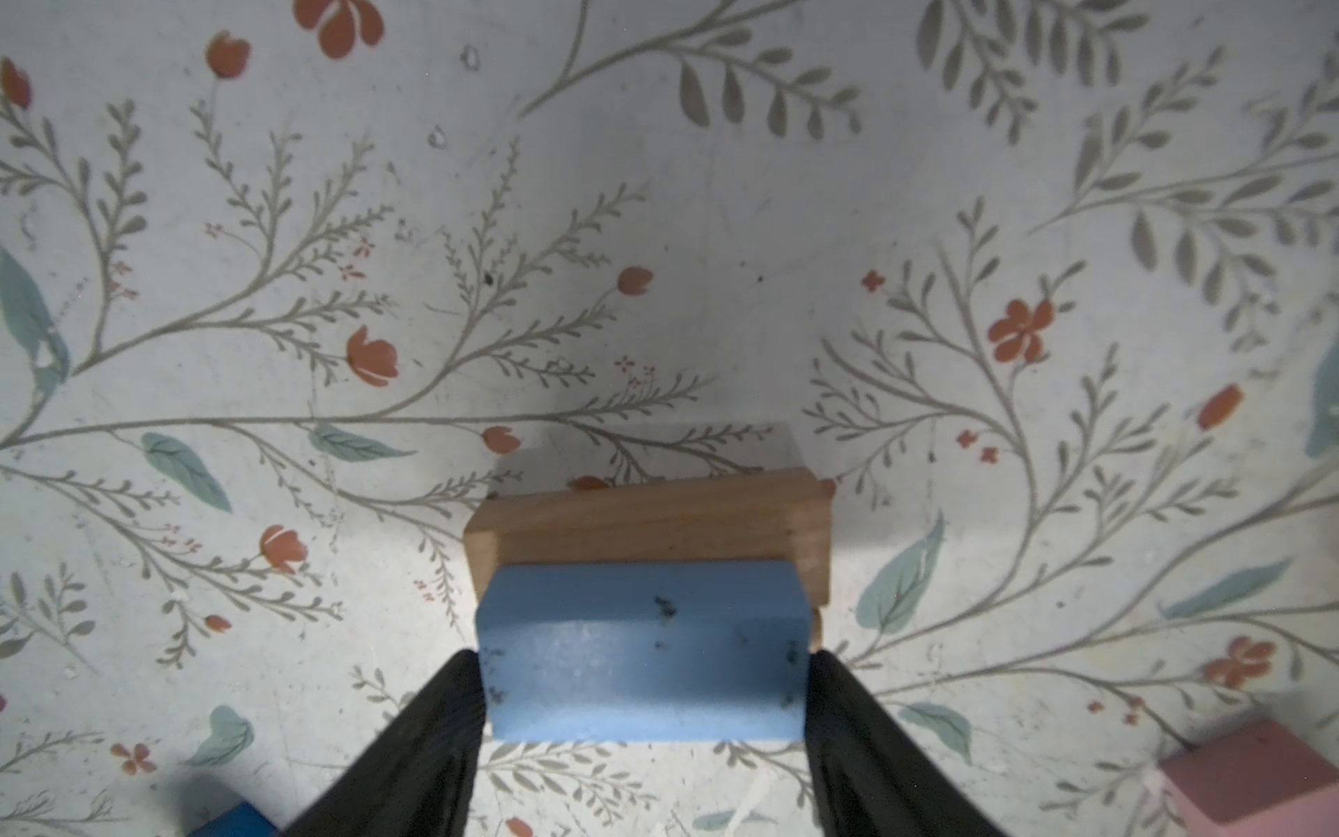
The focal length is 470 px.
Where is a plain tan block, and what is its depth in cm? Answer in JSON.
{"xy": [646, 522], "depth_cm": 9.4}
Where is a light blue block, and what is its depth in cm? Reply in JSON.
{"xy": [642, 653], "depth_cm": 8.5}
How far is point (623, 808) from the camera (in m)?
0.137
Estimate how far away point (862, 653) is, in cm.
11.9
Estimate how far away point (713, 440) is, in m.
0.104
